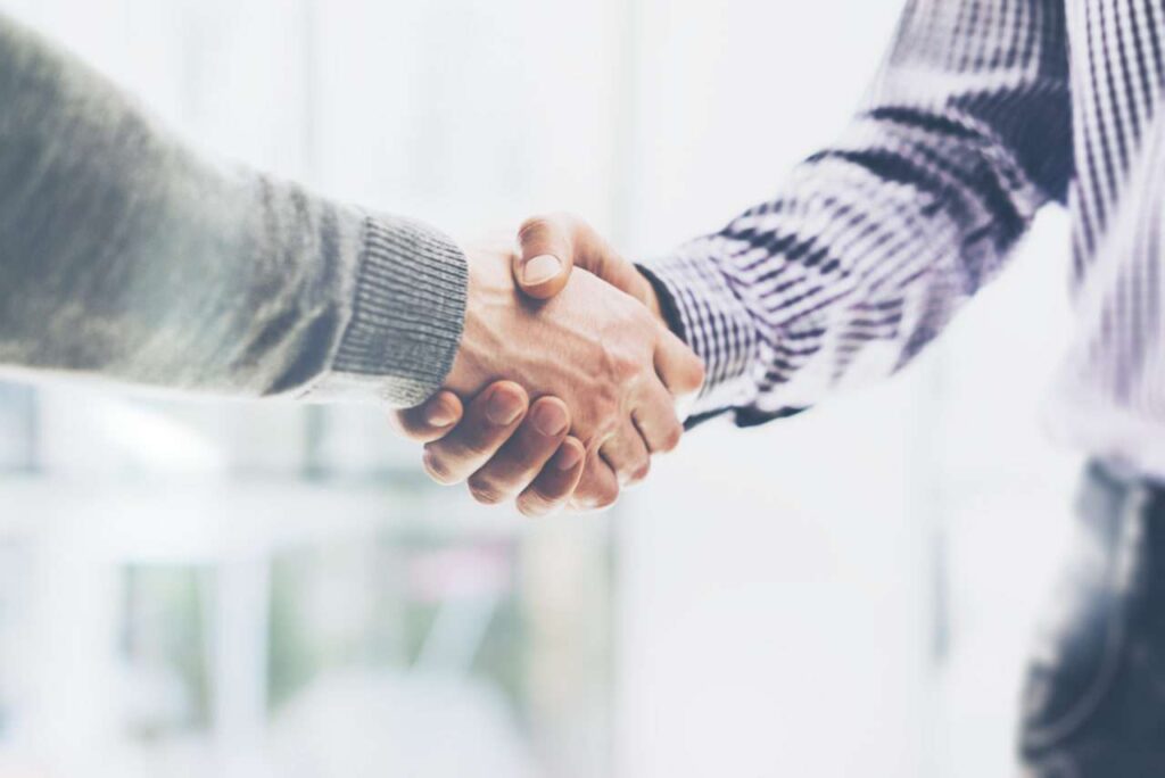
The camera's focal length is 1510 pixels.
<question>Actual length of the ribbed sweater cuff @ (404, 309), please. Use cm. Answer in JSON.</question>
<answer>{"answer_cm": 8.5}</answer>
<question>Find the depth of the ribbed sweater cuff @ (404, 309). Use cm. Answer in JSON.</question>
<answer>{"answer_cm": 68.4}</answer>
